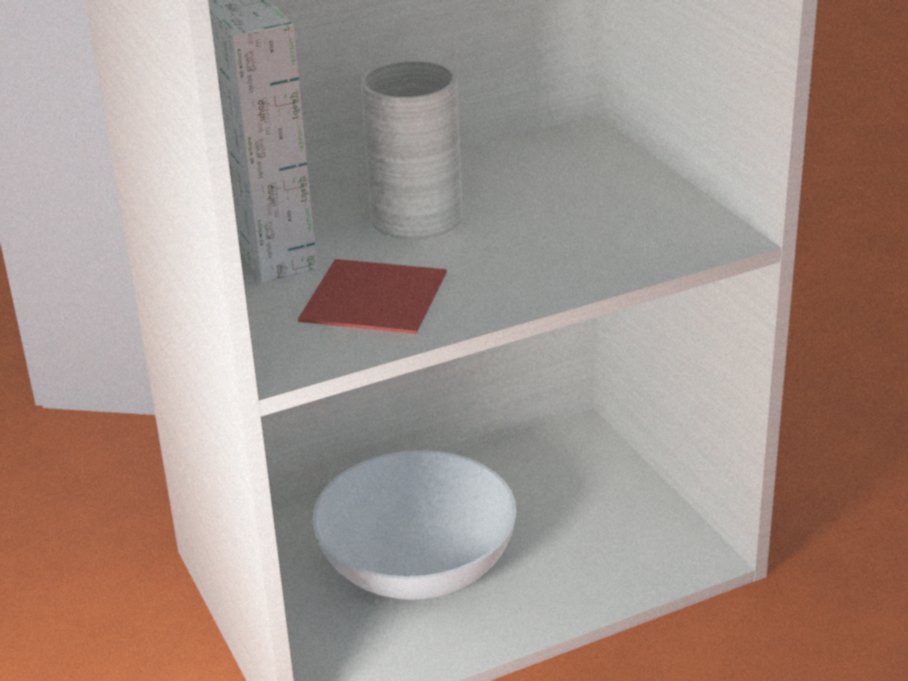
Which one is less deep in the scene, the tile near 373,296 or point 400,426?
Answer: The tile near 373,296
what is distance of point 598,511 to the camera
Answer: 1.34m
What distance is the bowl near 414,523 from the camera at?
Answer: 1.33m
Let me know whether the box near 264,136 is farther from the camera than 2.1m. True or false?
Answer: False
